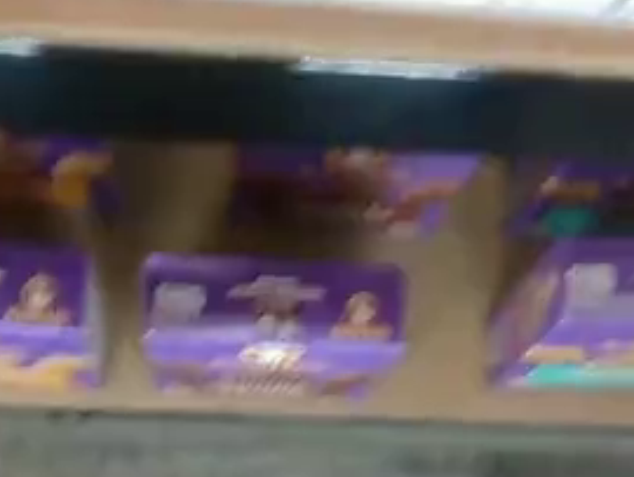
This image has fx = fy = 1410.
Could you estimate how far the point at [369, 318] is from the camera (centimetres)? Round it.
76
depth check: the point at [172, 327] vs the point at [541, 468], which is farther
point at [541, 468]
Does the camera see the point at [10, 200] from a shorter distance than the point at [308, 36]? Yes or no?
no
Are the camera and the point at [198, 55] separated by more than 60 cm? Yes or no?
no
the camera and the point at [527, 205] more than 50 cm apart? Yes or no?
yes
